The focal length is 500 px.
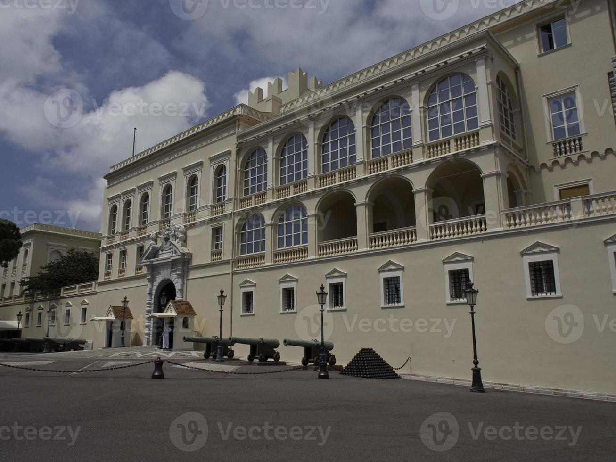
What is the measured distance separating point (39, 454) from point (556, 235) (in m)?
15.2

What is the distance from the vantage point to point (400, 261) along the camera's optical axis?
19.9 meters

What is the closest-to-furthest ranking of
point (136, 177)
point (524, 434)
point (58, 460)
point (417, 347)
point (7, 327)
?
1. point (58, 460)
2. point (524, 434)
3. point (417, 347)
4. point (136, 177)
5. point (7, 327)

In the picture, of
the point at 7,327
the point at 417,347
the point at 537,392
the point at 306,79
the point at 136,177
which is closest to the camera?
the point at 537,392

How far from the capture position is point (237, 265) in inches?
1085

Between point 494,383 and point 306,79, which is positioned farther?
point 306,79

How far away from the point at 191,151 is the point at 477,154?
19.7 meters

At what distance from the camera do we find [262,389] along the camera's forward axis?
13.1 meters

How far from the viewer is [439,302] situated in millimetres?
18453

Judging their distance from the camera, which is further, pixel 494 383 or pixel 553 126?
pixel 553 126

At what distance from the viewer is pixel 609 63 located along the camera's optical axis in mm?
17922

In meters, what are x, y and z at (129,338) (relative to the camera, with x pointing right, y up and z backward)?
(-12.01, -7.21, -33.47)

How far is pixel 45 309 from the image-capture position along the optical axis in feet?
147

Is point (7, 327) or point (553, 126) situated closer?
point (553, 126)

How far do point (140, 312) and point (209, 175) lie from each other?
10683mm

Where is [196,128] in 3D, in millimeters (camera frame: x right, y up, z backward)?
(-7144, 6584, -31969)

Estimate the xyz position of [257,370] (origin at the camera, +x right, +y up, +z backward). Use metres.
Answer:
(-1.90, -5.22, -18.58)

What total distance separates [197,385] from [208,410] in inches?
175

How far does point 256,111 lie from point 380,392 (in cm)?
2127

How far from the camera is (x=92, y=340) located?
3706cm

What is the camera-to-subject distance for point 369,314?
20609mm

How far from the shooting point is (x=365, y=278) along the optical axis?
21016mm

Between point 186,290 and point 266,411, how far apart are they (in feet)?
71.3
